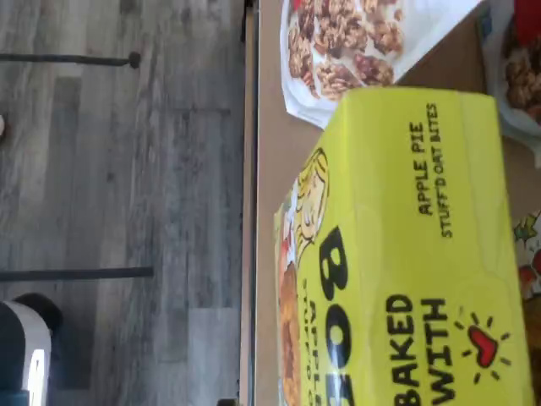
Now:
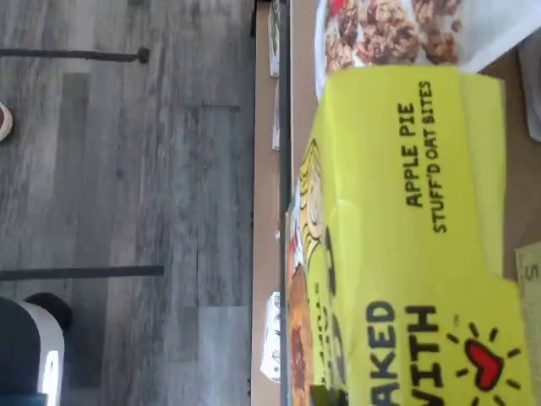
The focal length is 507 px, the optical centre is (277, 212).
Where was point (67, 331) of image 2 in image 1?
[55, 332]
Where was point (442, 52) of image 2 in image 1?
[388, 41]
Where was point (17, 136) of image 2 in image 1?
[8, 140]
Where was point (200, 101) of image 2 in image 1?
[191, 105]
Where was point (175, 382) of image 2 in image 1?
[164, 383]
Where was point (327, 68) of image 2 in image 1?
[290, 61]
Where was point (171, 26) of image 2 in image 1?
[162, 31]
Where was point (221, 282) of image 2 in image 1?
[210, 284]
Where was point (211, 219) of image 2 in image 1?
[201, 221]
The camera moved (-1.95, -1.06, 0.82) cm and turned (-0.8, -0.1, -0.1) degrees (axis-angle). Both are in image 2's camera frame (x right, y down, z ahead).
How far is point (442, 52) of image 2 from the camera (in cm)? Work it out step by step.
In image 1: (388, 41)
Lens distortion: small
Without the rotation = (388, 41) rotated by (0.8, 0.1, 0.1) degrees = (390, 33)
Parallax in x = 390 - 442 = -52 px
Pixels from centre = 390 - 277 = 113 px
Depth = (focal length * move right - pixels from centre * move ahead) / parallax = (507 * (-1.95) - 113 * 0.82) / (-52) = (-988.65 - 92.66) / (-52) = -1081.31 / (-52) = 20.8 cm
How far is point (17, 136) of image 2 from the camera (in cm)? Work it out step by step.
In image 1: (8, 140)
Lens distortion: small
Without the rotation = (8, 140) rotated by (0.8, 0.1, 0.1) degrees = (9, 132)
Parallax in x = 9 - 17 = -8 px, too small to triangulate
Depth ≈ 105.0 cm
